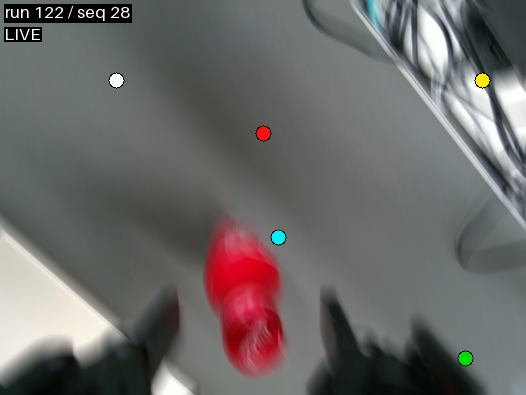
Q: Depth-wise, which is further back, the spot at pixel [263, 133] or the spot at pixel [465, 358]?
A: The spot at pixel [465, 358] is the more distant one.
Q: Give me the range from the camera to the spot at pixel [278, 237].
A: Looks like 32.1 cm.
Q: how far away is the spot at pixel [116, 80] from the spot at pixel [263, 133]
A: approx 14.3 cm
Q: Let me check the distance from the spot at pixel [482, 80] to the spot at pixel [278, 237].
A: That's roughly 27.0 cm.
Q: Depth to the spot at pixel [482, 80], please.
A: About 32.9 cm from the camera.
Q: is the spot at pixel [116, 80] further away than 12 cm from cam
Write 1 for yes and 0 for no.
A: 1
